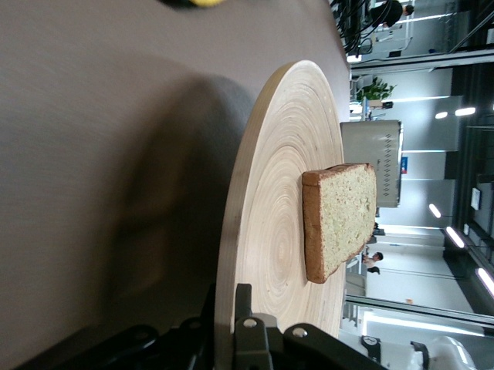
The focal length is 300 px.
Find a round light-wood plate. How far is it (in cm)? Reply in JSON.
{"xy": [292, 136], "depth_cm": 24.1}
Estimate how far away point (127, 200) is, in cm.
13.4
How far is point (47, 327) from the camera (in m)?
0.10
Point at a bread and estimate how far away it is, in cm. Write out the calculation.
Location: (338, 193)
Opposite edges: (338, 165), (342, 262)
Apparent size = √((342 - 338)² + (262 - 165)²) = 97 px
True size ≈ 10.7 cm
Distance from the camera = focal length × true size / apparent size = 300 × 10.7 / 97 = 33.1 cm
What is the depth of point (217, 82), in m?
0.21
